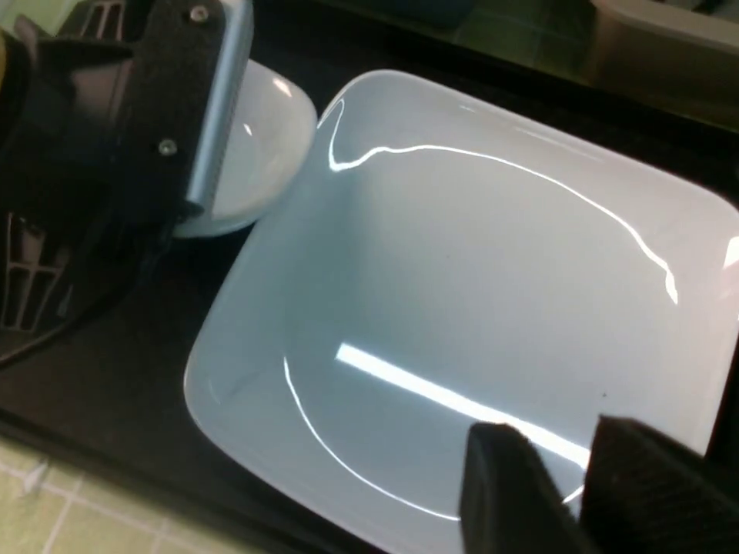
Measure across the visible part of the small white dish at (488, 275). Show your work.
Actual span ≈ 25.1 cm
Opposite edges: (242, 251), (709, 433)
Span in pixels = √((709 - 242)² + (433 - 251)²) = 501 px
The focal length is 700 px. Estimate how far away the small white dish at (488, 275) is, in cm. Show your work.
Distance from the camera = focal length × actual span / span in pixels = 700 × 25.1 / 501 = 35.1 cm
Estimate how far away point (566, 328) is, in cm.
36.7
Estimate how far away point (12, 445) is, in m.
0.354
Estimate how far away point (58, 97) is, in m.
0.204
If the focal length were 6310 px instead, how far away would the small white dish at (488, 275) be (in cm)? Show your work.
Distance from the camera = focal length × actual span / span in pixels = 6310 × 25.1 / 501 = 316.1 cm
